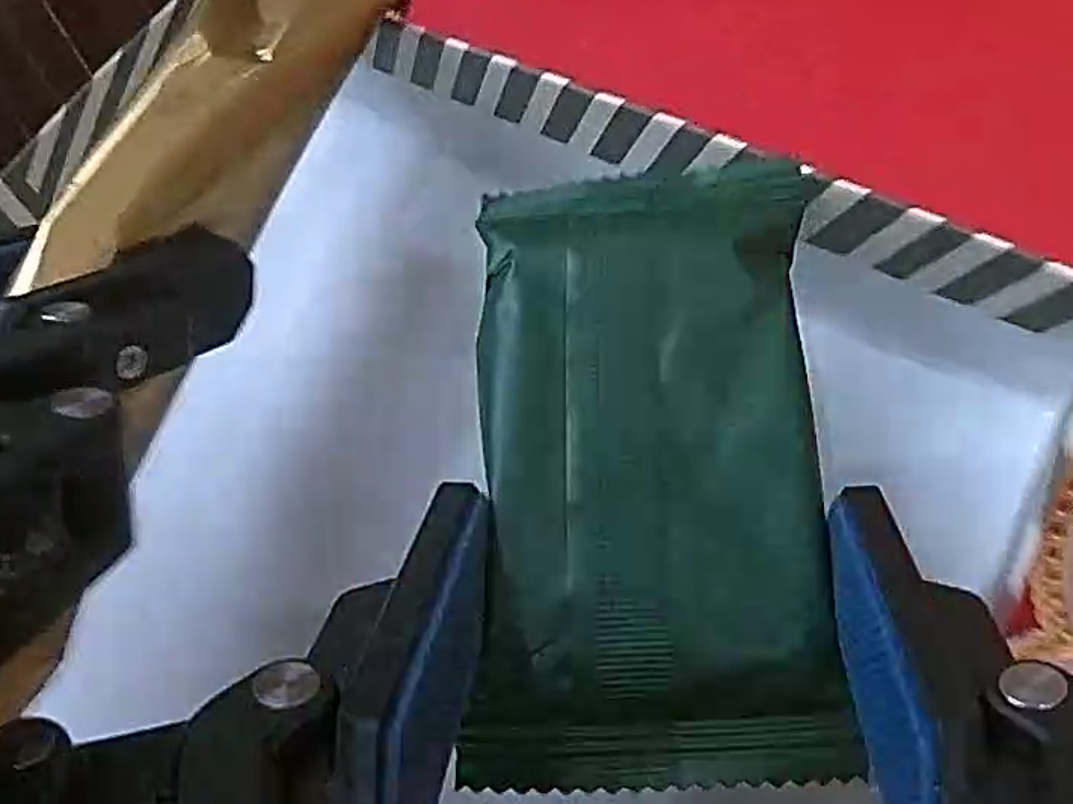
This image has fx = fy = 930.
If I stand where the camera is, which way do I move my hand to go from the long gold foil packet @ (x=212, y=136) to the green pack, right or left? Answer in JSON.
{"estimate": "right"}
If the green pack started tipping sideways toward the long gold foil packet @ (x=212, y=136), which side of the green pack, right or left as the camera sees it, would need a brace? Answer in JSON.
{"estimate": "left"}
